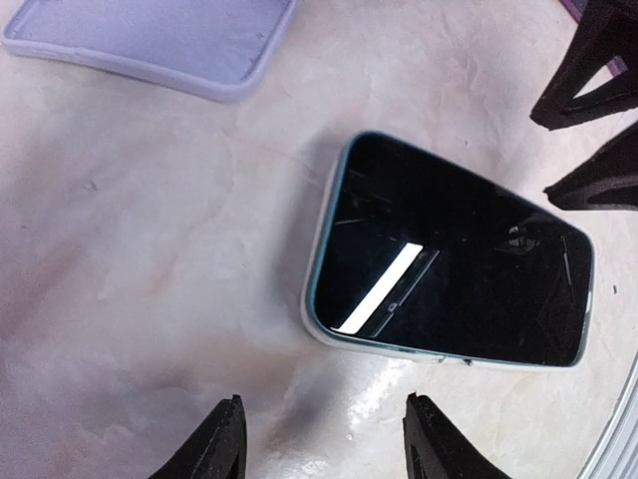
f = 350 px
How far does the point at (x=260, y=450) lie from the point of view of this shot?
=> 11.6 centimetres.
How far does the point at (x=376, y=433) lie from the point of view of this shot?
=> 12.5 centimetres.
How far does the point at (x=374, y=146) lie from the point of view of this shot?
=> 12.1 centimetres.
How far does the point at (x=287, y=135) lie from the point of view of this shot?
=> 13.7 centimetres.
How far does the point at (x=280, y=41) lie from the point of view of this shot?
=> 14.4 centimetres.
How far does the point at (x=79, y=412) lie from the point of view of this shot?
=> 10.3 centimetres.
